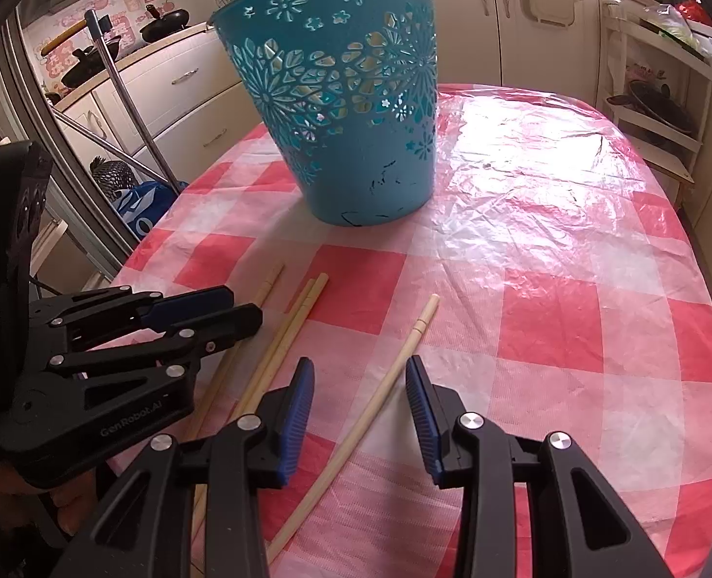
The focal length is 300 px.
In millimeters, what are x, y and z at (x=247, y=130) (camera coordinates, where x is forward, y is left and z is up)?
(1241, 530, 769)

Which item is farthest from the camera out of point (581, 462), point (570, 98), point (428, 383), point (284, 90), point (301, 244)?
point (570, 98)

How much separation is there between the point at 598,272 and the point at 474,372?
0.328 feet

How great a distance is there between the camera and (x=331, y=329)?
151 mm

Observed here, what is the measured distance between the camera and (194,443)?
0.070m

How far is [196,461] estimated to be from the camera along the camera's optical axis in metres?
0.063

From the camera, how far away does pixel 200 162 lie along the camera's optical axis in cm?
108.0

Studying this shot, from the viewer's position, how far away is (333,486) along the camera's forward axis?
0.332 ft

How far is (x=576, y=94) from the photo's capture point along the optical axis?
0.664m

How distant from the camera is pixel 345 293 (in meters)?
0.164

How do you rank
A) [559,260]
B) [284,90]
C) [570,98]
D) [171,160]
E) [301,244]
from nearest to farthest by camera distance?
[284,90]
[559,260]
[301,244]
[570,98]
[171,160]

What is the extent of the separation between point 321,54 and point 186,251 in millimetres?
192

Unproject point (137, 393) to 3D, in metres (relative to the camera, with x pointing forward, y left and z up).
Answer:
(0.070, 0.067, -0.032)

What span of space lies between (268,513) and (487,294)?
0.147m

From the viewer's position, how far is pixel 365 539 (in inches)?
3.29

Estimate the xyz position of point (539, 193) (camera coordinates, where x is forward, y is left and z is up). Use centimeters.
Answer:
(18.0, -13.2, 7.0)

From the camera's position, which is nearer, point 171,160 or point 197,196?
point 197,196

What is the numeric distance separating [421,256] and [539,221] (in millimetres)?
85

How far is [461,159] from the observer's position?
0.224 meters

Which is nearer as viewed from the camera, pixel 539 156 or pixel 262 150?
pixel 539 156

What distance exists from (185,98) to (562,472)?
1401 mm

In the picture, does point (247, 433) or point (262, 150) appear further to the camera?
point (262, 150)
